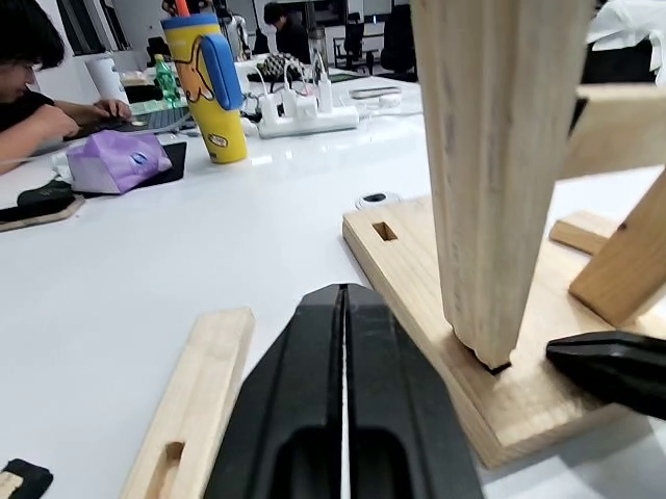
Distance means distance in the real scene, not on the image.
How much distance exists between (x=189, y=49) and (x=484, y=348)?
56.3 centimetres

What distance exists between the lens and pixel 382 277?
0.238m

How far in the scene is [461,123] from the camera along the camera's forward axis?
0.096 meters

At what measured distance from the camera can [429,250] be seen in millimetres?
254

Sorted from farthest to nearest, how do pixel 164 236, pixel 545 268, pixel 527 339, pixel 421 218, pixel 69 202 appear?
pixel 69 202 > pixel 164 236 > pixel 421 218 > pixel 545 268 > pixel 527 339

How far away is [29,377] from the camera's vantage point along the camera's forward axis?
0.218 meters

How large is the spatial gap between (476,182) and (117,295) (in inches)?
12.14

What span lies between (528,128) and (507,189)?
0.060 ft

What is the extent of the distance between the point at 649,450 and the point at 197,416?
0.742 feet

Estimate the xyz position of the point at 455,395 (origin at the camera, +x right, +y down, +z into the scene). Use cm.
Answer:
(6.0, 6.4, 16.3)

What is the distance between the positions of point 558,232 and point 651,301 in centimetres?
13.8

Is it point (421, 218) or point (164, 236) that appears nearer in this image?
point (421, 218)

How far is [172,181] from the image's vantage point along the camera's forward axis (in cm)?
51.6

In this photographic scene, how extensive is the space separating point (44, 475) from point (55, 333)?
0.129 metres

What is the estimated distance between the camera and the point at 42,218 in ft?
1.393

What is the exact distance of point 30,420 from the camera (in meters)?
0.191

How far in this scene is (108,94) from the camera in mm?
1020

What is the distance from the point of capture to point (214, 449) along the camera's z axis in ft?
0.511

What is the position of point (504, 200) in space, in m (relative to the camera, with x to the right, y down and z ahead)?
(0.052, -0.023, 0.101)

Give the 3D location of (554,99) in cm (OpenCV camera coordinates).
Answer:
(5.5, -4.5, 8.1)

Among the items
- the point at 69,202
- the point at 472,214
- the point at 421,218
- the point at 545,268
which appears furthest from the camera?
the point at 69,202

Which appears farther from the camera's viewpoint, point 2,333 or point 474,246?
point 2,333
